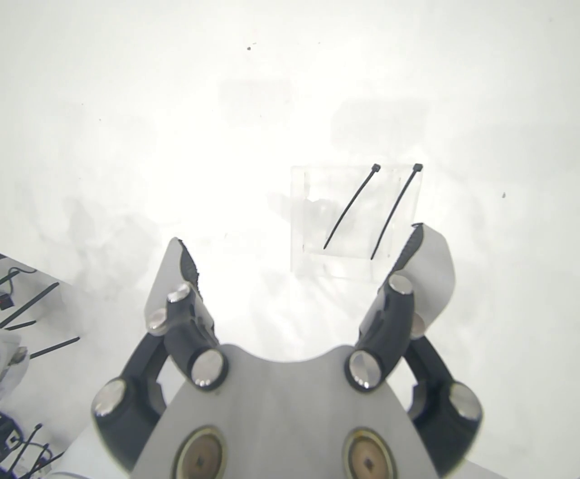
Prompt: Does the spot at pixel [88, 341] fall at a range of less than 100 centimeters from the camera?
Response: No.

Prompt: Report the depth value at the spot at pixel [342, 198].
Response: Its depth is about 19.0 centimeters.

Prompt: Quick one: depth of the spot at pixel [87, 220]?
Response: Close to 28.5 centimeters.

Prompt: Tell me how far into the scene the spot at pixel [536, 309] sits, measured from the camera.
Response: Depth: 17.3 centimeters.

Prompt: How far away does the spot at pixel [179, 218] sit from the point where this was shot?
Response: Somewhere near 24.4 centimeters.

